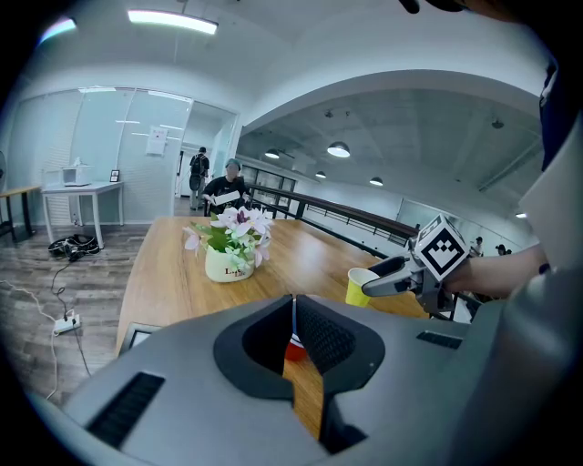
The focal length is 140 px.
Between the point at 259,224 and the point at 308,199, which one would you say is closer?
the point at 259,224

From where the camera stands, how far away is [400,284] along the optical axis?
185mm

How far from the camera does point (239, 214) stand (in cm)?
26.8

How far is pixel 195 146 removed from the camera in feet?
11.222

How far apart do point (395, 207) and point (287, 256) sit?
6.004m

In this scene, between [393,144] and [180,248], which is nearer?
[180,248]

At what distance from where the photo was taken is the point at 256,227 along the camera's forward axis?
0.259m

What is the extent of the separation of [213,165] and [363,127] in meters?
4.152

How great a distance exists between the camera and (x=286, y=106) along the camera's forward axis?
155.7 centimetres

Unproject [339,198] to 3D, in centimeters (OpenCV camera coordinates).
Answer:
(203.6, -136.5, 562.7)

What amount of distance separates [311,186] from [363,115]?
3.550 meters

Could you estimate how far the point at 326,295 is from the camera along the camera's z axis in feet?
1.157

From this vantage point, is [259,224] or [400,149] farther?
[400,149]

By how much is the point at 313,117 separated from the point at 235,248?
437.6 centimetres

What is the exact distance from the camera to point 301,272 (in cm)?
43.3

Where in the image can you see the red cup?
(294,346)

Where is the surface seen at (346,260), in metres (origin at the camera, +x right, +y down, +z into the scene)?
(0.256, 0.142, 0.608)

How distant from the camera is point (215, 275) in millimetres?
288
